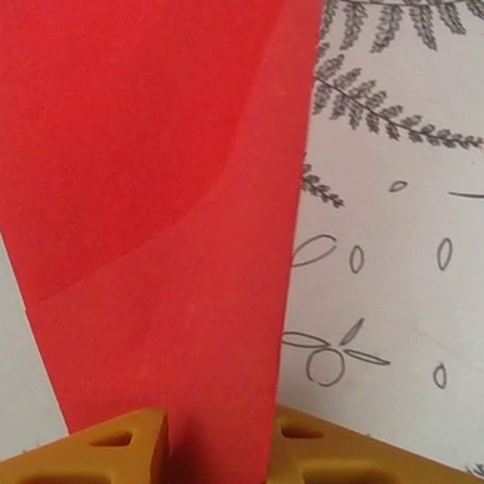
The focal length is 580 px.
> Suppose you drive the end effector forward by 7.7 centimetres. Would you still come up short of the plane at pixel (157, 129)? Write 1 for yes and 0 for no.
0
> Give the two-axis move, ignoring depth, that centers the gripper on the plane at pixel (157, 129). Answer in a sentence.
Lining up the fingers on the plane at pixel (157, 129) means moving them 1.0 centimetres to the left and 3.9 centimetres up.
